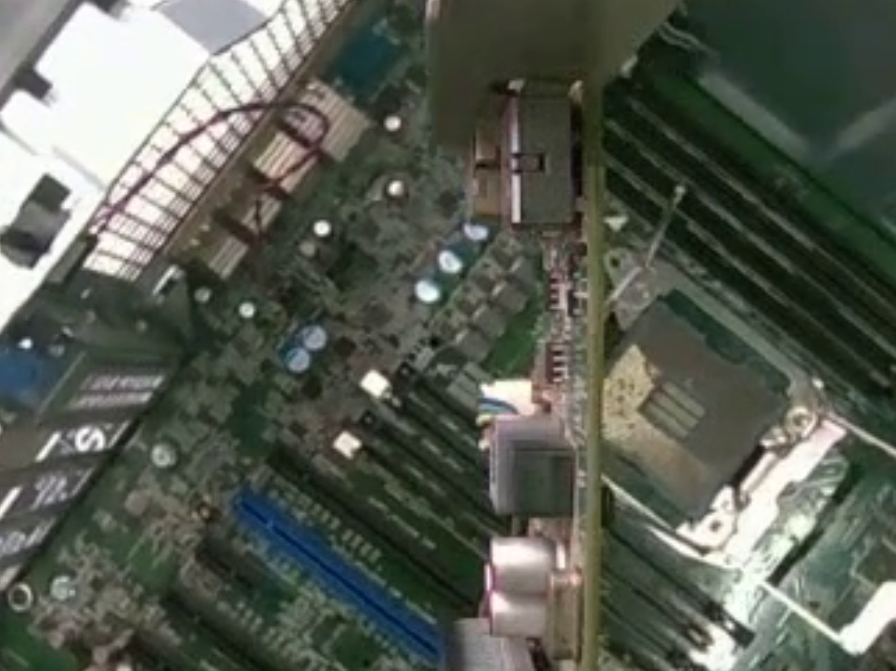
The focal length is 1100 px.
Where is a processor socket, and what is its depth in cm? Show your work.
Pixel: (722, 410)
Endpoints: (618, 356), (746, 458)
Size in pixels = √((746 − 618)² + (458 − 356)²) = 164 px
Physical size ≈ 5.6 cm
Distance from the camera = focal length × physical size ÷ size in pixels = 1100 × 5.6 ÷ 164 = 37.6 cm
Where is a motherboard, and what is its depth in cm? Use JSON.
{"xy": [257, 452], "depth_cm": 37.8}
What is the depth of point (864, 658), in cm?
38.0
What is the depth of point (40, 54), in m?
0.389
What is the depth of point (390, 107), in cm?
37.2
